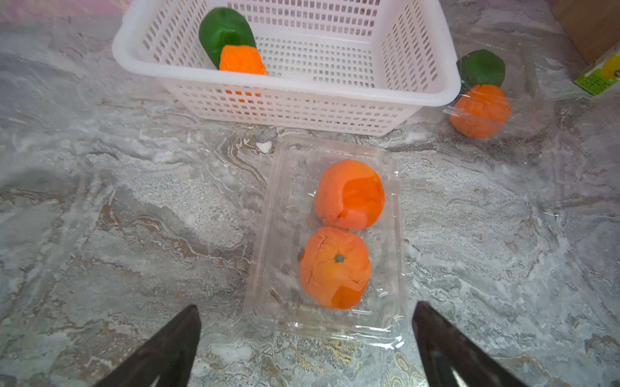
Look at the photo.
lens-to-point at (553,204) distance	30.0cm
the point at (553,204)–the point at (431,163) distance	17.2cm
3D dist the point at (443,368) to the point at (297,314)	16.7cm
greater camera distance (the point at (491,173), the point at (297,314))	the point at (491,173)
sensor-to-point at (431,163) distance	31.3cm
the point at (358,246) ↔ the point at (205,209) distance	18.2cm
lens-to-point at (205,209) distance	26.0cm
